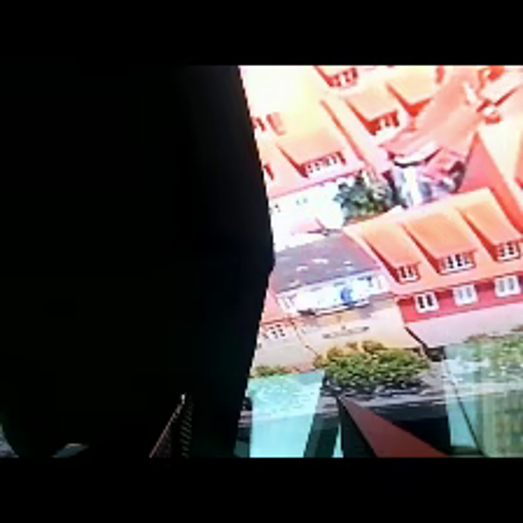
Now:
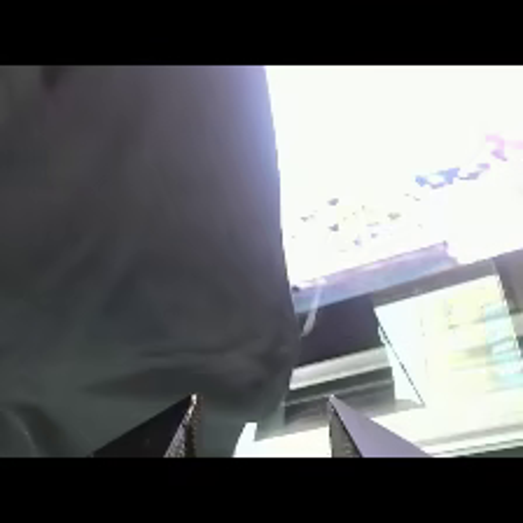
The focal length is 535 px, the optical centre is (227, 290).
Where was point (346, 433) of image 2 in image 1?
on the gripper
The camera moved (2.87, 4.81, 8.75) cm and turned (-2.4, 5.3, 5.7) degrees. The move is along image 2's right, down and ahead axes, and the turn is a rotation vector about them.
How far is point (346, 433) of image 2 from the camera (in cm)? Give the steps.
Same point in image 1: it moves with the camera, so can't triangulate
Estimated depth ≈ 16.6 cm
